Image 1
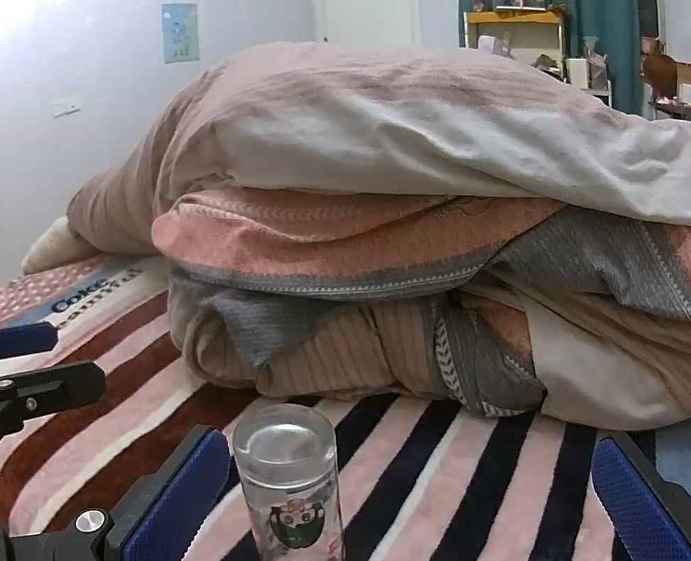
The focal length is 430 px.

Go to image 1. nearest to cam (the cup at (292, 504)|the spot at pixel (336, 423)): The cup at (292, 504).
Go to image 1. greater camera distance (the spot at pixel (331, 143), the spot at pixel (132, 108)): The spot at pixel (132, 108).
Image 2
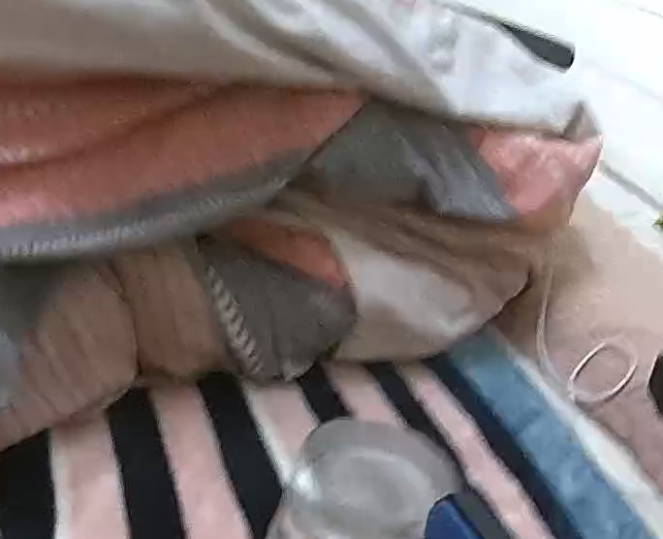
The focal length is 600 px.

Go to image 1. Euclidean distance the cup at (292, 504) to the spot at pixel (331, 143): 11.5 inches.
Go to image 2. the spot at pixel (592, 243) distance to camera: 26.3 inches.
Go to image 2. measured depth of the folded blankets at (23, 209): 10.8 inches.
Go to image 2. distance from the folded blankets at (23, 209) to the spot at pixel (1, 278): 1.5 inches.
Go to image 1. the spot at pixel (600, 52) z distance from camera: 85.3 inches.
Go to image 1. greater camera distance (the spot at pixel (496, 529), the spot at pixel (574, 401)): The spot at pixel (574, 401).
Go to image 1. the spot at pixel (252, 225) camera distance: 16.7 inches.
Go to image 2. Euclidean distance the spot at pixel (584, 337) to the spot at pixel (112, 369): 16.4 inches.
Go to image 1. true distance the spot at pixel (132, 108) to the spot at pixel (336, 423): 99.9 inches.
